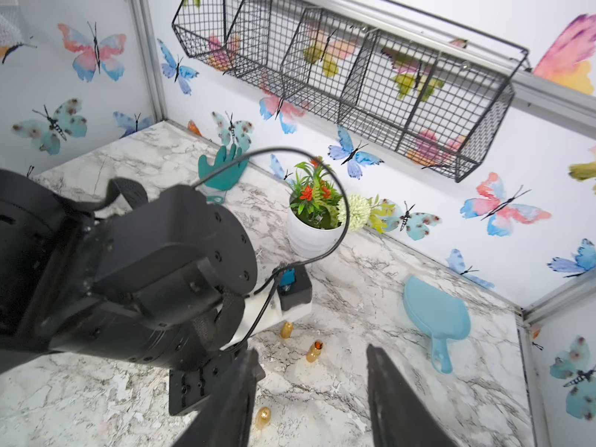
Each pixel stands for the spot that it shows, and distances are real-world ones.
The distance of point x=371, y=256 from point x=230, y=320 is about 51.0 cm.
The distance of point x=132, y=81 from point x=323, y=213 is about 66.0 cm.
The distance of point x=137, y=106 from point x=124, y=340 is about 82.0 cm.
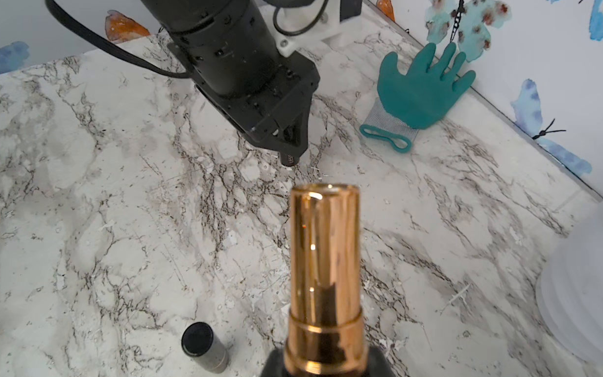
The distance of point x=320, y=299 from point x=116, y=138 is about 39.4 cm.
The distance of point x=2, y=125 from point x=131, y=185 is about 17.8 cm.
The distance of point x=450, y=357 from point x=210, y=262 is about 23.0 cm.
